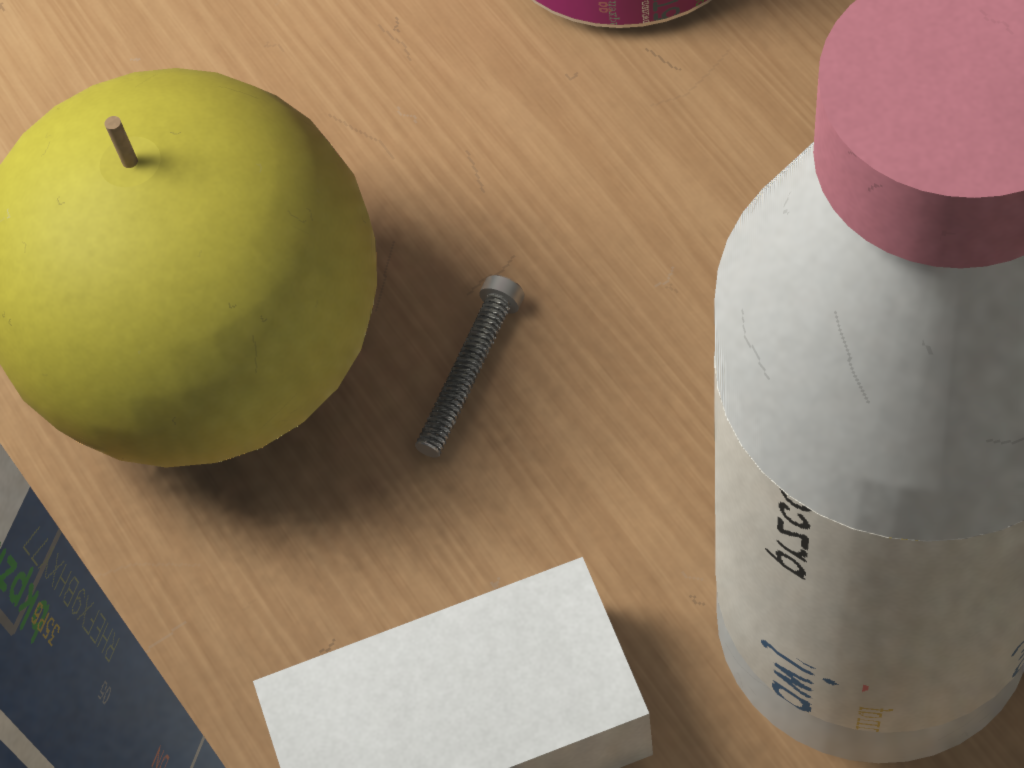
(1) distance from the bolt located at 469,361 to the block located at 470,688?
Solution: My estimate is 6.8 centimeters.
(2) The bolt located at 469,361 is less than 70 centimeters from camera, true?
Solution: yes
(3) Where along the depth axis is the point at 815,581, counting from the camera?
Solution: The depth is 25.9 centimeters.
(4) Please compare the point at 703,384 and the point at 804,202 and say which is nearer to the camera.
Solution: Should be the point at 804,202.
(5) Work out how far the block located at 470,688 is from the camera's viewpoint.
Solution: 30.4 centimeters, roughly.
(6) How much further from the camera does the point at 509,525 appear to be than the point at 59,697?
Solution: Close to 12.6 centimeters.
